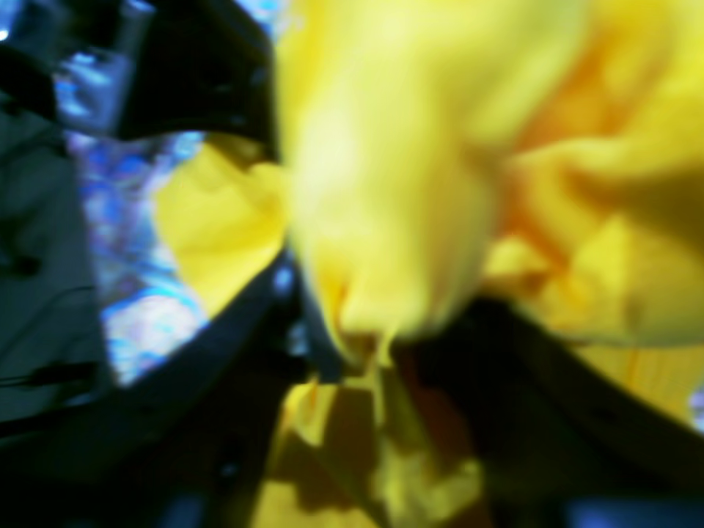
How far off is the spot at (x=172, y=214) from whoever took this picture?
About 19.0 centimetres
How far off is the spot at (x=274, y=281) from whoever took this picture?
About 9.0 centimetres
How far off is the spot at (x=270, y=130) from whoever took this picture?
About 15.4 centimetres
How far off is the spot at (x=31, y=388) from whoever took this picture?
About 127.1 centimetres
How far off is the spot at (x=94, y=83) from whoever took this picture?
About 12.8 centimetres
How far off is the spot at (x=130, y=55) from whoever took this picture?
About 12.4 centimetres
